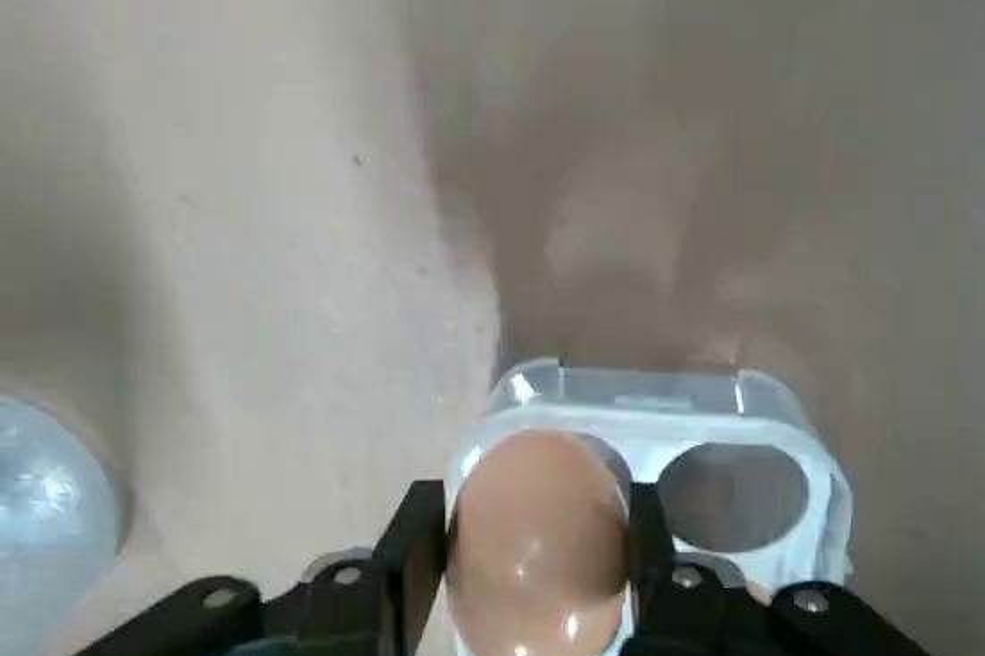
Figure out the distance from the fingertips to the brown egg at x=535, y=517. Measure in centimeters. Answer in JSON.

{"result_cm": 1.8}

